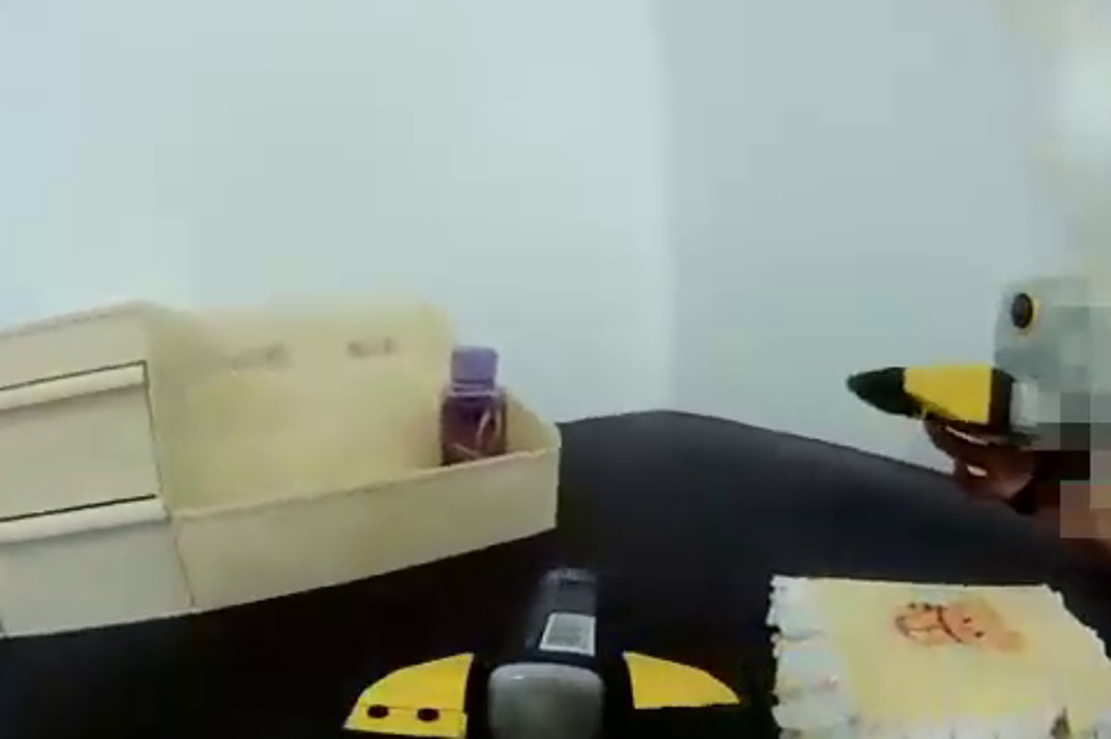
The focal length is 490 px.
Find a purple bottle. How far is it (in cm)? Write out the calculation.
Location: (472, 407)
Edges: (442, 405), (506, 405)
Span in pixels = 506 - 442 = 64 px
Actual span ≈ 3.8 cm
Distance = focal length × actual span / span in pixels = 490 × 3.8 / 64 = 29.1 cm
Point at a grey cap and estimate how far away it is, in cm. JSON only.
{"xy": [548, 714], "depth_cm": 9.1}
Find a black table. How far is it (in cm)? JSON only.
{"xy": [710, 509], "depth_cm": 32.5}
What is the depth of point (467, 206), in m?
0.451
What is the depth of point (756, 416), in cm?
58.4
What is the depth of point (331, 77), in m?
0.331
